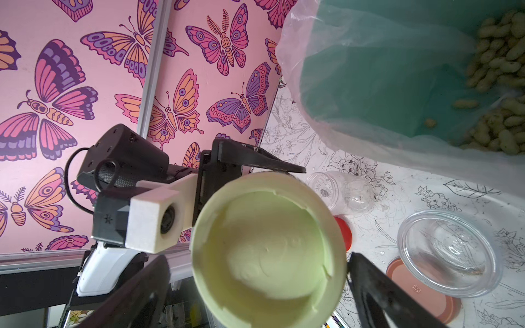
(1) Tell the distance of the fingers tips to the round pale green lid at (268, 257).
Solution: About 0.7 cm
